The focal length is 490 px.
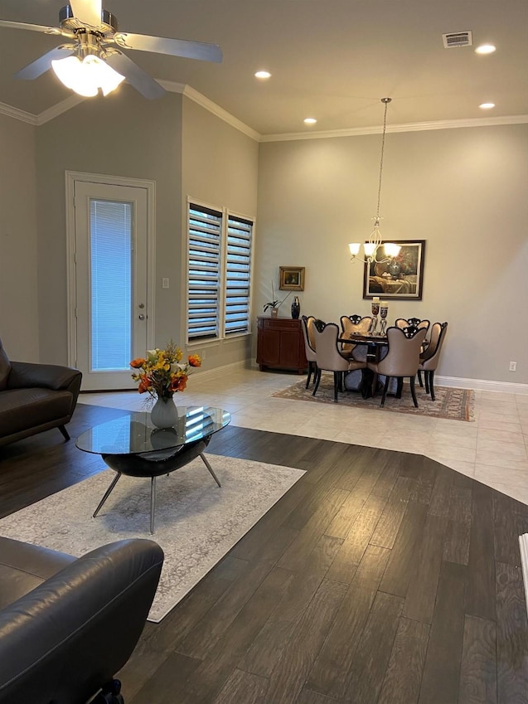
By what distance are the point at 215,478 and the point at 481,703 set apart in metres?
1.97

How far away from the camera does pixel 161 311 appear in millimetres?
6211

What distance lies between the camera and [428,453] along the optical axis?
4180 millimetres

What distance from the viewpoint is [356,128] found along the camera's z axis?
7309 millimetres

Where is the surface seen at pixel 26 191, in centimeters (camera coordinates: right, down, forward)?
(-273, -185, 566)

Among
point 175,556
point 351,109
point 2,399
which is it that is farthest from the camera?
point 351,109

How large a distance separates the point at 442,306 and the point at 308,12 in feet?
14.3

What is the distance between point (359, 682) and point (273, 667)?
306 millimetres

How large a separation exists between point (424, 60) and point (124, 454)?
15.9ft

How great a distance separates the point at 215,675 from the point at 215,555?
77 cm

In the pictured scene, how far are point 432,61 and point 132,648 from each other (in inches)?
222

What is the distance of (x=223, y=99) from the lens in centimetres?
634

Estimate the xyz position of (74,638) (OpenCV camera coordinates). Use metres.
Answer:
(-0.42, 0.63, 1.08)

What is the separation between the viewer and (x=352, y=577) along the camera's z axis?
2345 millimetres

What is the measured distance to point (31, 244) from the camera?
5.77 meters

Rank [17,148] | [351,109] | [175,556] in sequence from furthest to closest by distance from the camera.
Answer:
[351,109] → [17,148] → [175,556]

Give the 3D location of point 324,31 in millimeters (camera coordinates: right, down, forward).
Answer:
(547, -2899, 4440)

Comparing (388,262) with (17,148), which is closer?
(17,148)

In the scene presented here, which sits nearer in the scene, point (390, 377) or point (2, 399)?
point (2, 399)

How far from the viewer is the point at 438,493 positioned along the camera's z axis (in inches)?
132

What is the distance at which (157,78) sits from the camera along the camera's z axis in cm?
568

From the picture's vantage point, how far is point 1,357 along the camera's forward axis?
164 inches

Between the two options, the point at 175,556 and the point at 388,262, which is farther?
the point at 388,262
